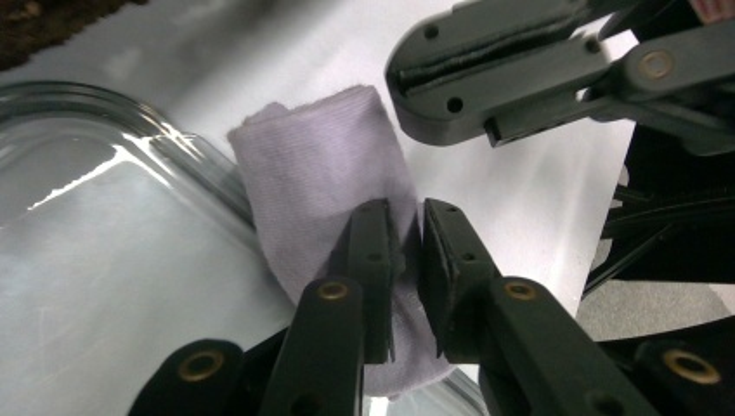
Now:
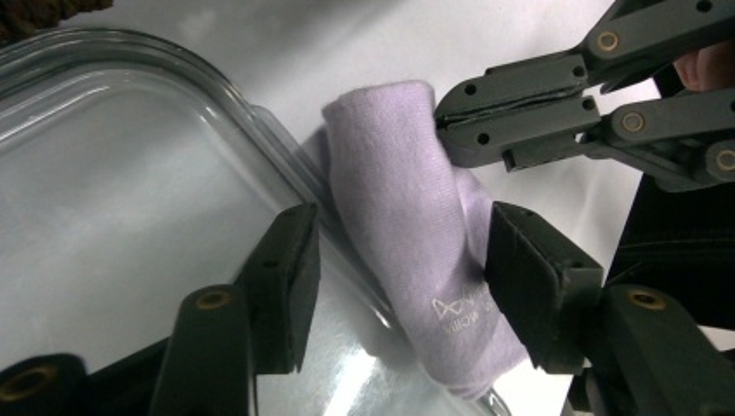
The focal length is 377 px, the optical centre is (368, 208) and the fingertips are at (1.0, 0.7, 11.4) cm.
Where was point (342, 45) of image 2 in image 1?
[274, 59]
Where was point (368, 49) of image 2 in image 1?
[304, 57]
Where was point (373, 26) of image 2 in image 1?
[307, 34]
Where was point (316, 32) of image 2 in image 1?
[245, 50]
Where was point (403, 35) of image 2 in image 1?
[342, 37]
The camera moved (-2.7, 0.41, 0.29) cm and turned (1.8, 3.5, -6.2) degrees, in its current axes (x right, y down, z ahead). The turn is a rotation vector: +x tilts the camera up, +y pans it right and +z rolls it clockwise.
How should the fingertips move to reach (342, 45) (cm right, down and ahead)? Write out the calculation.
Same point in image 1: (274, 59)
Lens distortion: small
Without the rotation = (274, 59) rotated by (-1.8, -3.5, 6.2) degrees = (267, 60)
Shift in x = 267 - 342 = -75 px
Pixels from centre = 267 - 368 = -101 px
Depth = (focal length * move right - pixels from centre * move ahead) / shift = (377 * (-2.7) - (-101) * 0.29) / (-75) = (-1017.9 - (-29.29)) / (-75) = -988.61 / (-75) = 13.2 cm
Right of the camera = (x - centre x) * depth / focal length = (342 - 368) * 13.2 / 377 = -0.9 cm
Down from the camera = (y - centre y) * depth / focal length = (45 - 208) * 13.2 / 377 = -5.7 cm
From the fingertips = (right, down, depth) - fingertips = (-0.9, -5.7, 13.2) - (1.0, 0.7, 11.4) = (-1.9, -6.4, 1.8) cm
Would the fingertips close on that exact spot? no
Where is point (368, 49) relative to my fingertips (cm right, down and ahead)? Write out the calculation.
Same point in image 1: (304, 57)
Lens distortion: small
Without the rotation = (304, 57) rotated by (-1.8, -3.5, 6.2) degrees = (297, 62)
Shift in x = 297 - 368 = -71 px
Pixels from centre = 297 - 368 = -71 px
Depth = (focal length * move right - pixels from centre * move ahead) / shift = (377 * (-2.7) - (-71) * 0.29) / (-71) = (-1017.9 - (-20.59)) / (-71) = -997.31 / (-71) = 14.0 cm
Right of the camera = (x - centre x) * depth / focal length = (368 - 368) * 14.0 / 377 = 0.0 cm
Down from the camera = (y - centre y) * depth / focal length = (49 - 208) * 14.0 / 377 = -5.9 cm
From the fingertips = (right, down, depth) - fingertips = (0.0, -5.9, 14.0) - (1.0, 0.7, 11.4) = (-1.0, -6.6, 2.6) cm
Would the fingertips close on that exact spot? no
